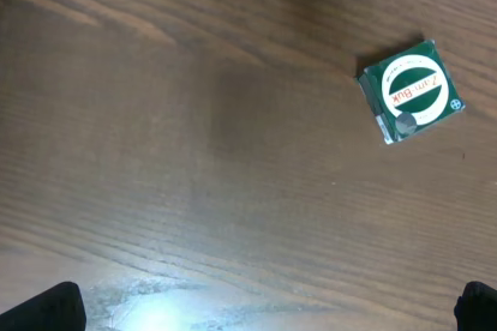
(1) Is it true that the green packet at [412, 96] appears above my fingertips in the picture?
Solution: yes
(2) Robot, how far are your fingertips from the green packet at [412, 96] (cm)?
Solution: 25.6 centimetres
